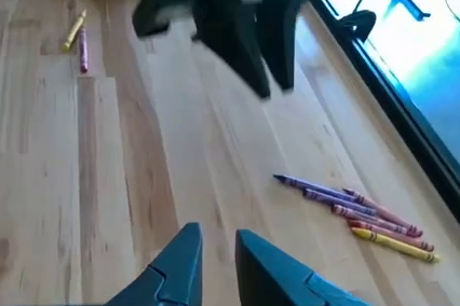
[request] Give the horizontal offset in the image from the fingertips to the yellow wax crayon near (364,234).
[reply] Right 16.3 centimetres
[request] Give the horizontal offset in the image from the fingertips to the purple crayon near (311,195).
[reply] Right 11.4 centimetres
[request] How far should I advance the hand so its fingertips are level with the yellow wax crayon near (364,234)?
[reply] Approximately 21.9 centimetres
